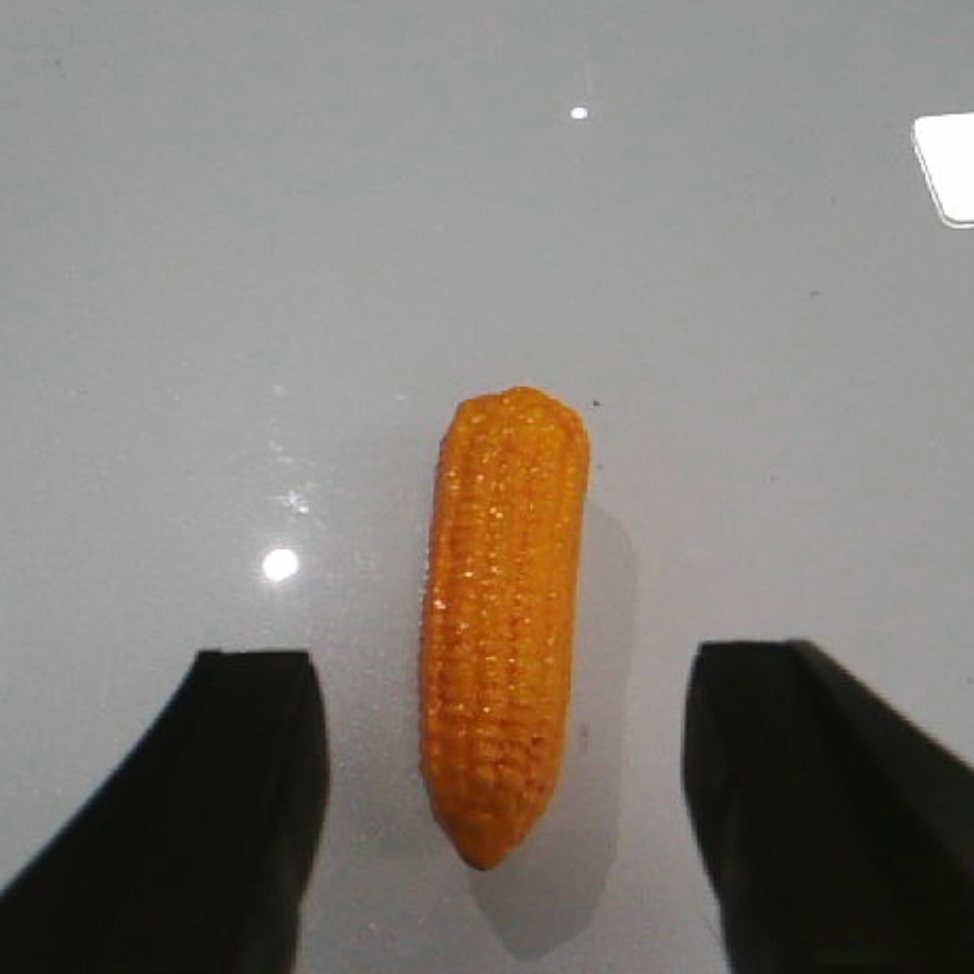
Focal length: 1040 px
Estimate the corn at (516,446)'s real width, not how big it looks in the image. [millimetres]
approx. 40 millimetres
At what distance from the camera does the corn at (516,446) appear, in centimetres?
approx. 30.0 centimetres
